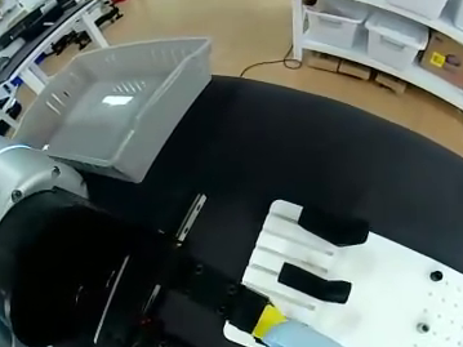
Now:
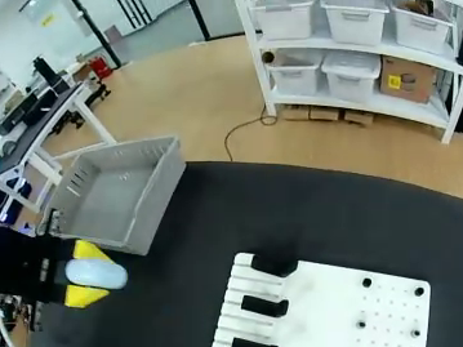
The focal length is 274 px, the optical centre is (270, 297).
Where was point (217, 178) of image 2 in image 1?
[254, 99]
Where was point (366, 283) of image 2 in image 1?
[436, 276]
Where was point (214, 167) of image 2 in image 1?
[249, 87]
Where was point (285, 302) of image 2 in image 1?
[347, 284]
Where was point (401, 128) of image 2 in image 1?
[432, 105]
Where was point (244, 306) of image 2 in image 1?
[282, 278]
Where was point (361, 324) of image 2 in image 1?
[422, 327]
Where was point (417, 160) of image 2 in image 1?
[442, 141]
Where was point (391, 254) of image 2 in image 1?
[461, 247]
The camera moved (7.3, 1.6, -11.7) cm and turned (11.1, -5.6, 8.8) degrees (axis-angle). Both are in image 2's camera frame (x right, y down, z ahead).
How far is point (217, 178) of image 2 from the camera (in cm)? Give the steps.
Same point in image 1: (254, 99)
Lens distortion: too large to triangulate
Depth by eye ≈ 47.4 cm
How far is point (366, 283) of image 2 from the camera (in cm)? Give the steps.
Same point in image 1: (436, 276)
Lens distortion: too large to triangulate
Depth by eye ≈ 35.6 cm
